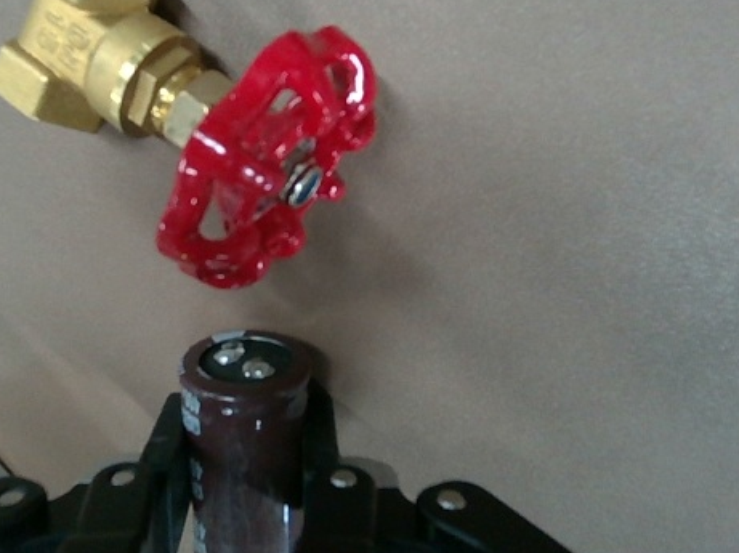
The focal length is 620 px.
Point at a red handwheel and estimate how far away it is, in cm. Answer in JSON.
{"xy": [262, 156], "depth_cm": 9.4}
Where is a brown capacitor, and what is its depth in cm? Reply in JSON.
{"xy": [244, 379], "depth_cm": 13.5}
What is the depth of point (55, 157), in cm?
15.2
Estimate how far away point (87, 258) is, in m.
0.158
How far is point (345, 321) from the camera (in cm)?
15.0
